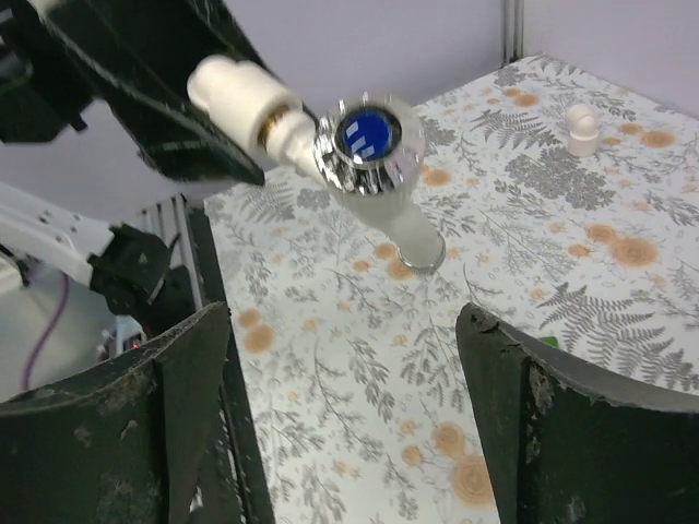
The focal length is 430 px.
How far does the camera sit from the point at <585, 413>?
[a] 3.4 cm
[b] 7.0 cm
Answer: [b]
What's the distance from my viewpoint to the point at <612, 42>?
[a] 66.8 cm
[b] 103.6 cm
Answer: [a]
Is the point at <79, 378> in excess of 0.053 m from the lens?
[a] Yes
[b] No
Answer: [a]
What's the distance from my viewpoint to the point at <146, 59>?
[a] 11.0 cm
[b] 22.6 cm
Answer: [b]
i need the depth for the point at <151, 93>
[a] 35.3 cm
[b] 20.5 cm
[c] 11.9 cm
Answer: [b]
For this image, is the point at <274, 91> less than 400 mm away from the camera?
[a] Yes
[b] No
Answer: [a]
